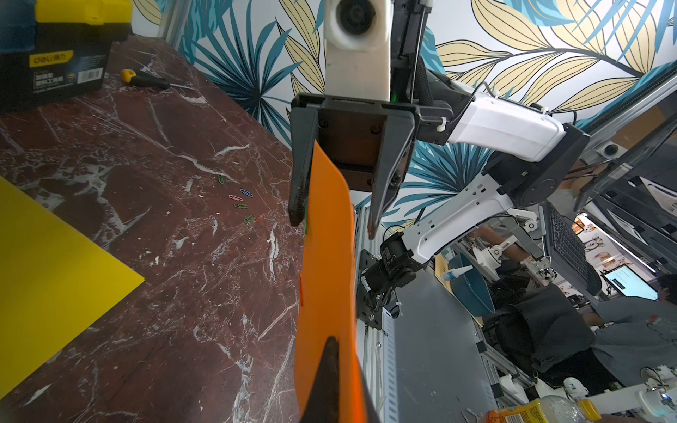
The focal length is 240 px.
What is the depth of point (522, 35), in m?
0.552
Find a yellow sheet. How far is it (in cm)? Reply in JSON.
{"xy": [64, 281], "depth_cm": 24.6}
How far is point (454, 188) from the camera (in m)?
0.767
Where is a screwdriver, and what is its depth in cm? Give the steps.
Location: (137, 78)
Edge pixels: (120, 75), (194, 88)
Apparent span = √((194 − 120)² + (88 − 75)²) = 75 px
Physical span ≈ 15.5 cm
Depth = focal length × physical span / apparent span = 240 × 15.5 / 75 = 49.6 cm
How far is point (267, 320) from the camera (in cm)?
36.6
